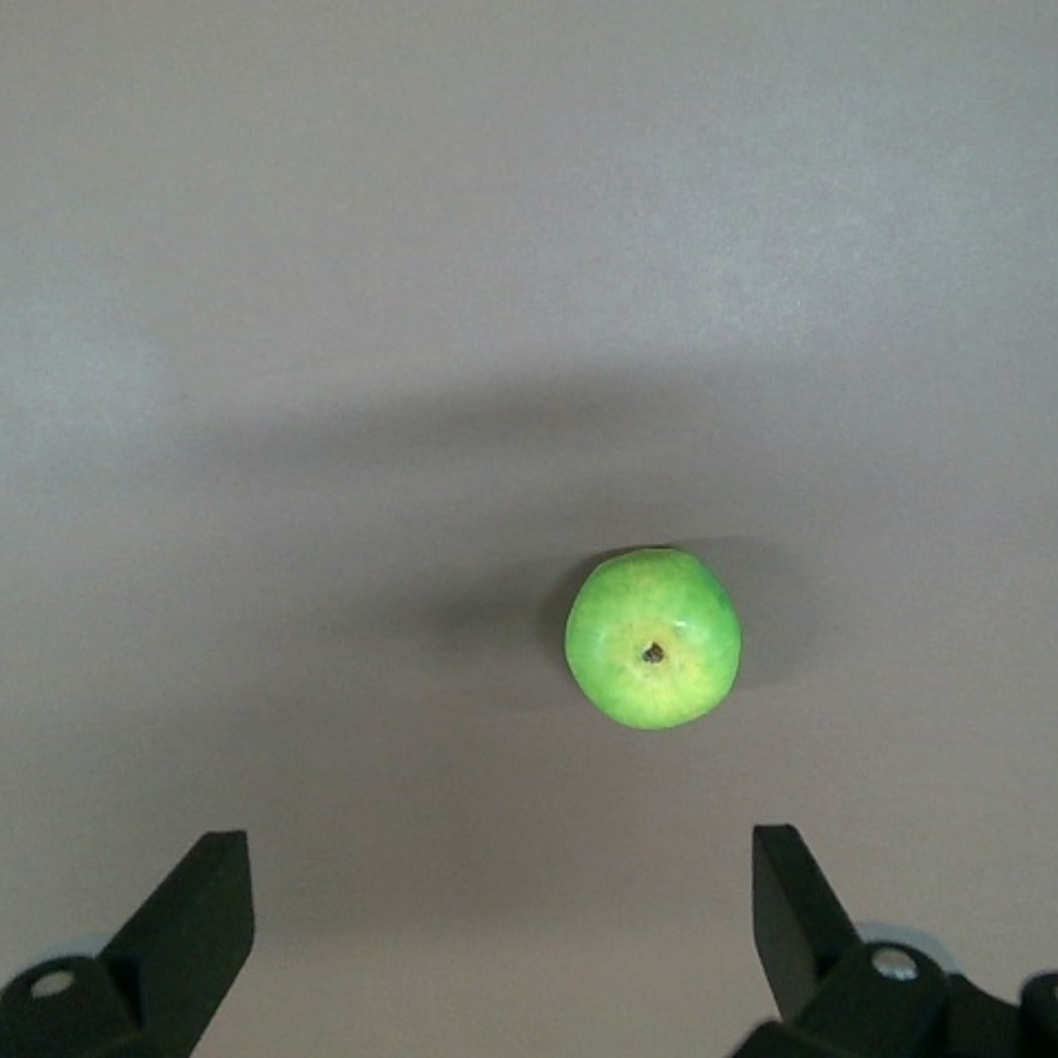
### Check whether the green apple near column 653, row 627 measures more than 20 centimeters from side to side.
no

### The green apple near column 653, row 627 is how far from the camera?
357 millimeters

